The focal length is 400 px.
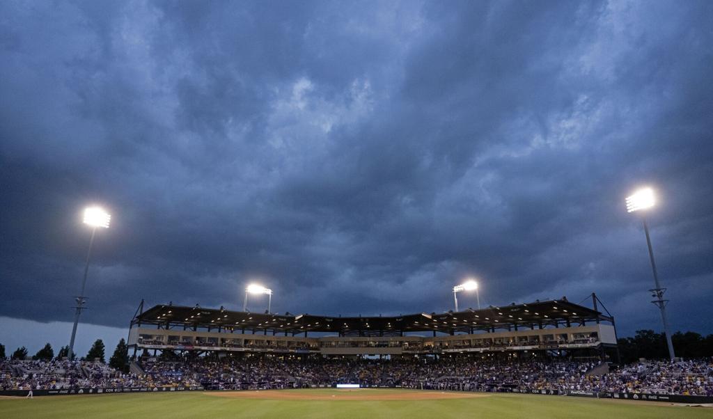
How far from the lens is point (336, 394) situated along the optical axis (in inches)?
2147

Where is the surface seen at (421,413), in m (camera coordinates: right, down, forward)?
(4.79, 15.02, 29.55)

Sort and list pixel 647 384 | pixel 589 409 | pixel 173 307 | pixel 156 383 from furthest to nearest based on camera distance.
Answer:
pixel 173 307 → pixel 156 383 → pixel 647 384 → pixel 589 409

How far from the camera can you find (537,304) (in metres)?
65.1

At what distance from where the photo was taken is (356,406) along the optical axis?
3644 cm

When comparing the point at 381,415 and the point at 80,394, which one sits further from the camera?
the point at 80,394

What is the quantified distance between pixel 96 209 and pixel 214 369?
1431 inches

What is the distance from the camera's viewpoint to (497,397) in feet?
158

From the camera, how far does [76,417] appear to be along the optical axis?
2597 centimetres

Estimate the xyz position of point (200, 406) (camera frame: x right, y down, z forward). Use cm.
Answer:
(-1338, 1690, 3441)

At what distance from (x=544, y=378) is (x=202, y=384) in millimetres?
54140

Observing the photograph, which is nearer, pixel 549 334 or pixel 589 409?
pixel 589 409

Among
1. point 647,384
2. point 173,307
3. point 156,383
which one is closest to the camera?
point 647,384

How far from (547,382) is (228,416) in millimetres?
49739

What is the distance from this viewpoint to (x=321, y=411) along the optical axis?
1217 inches

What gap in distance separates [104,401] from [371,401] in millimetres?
26175

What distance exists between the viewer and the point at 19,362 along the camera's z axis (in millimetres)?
54531

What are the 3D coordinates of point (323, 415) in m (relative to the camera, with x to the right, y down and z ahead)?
(-2.30, 14.33, 27.89)

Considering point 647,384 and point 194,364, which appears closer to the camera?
point 647,384

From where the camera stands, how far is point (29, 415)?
25.9m

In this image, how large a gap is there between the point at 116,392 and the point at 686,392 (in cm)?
6635

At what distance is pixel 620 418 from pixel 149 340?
77.8 m

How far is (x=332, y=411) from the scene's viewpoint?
30875 millimetres
